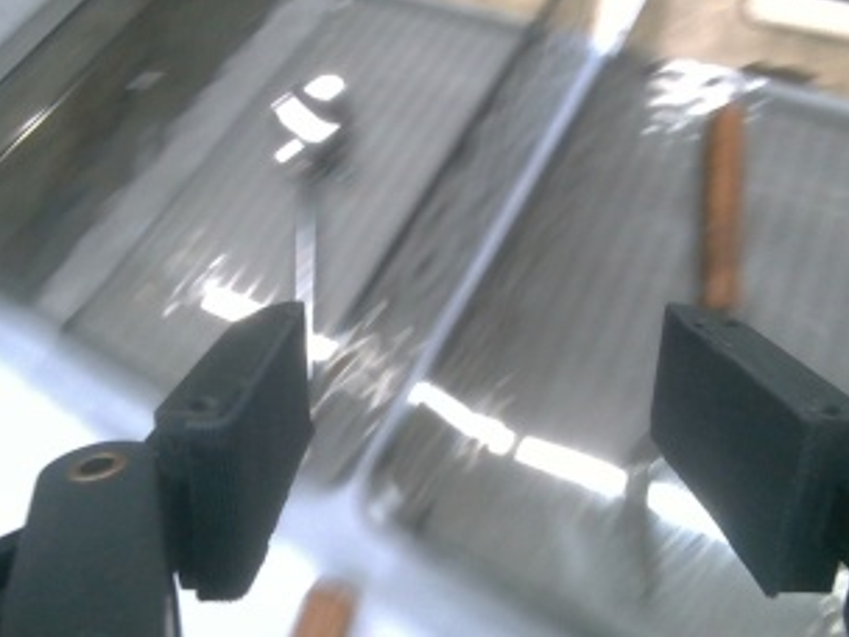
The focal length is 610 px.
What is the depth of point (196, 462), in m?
0.066
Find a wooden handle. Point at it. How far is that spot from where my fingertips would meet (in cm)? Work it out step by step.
Where the fingertips would meet: at (474, 348), depth ~ 11.2 cm
Wooden handle: at (330, 602), depth ~ 19.2 cm
Ahead = object depth - fingertip depth = 19.2 - 11.2 = 8.0 cm
Right of the fingertips ~ -3.9 cm
Down from the fingertips ~ 8.6 cm
Distance = sqrt(ahead**2 + right**2 + down**2) = sqrt(8.0**2 + (-3.9)**2 + 8.6**2) = 12.4 cm
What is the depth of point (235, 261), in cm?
27.3
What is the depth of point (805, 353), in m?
0.228
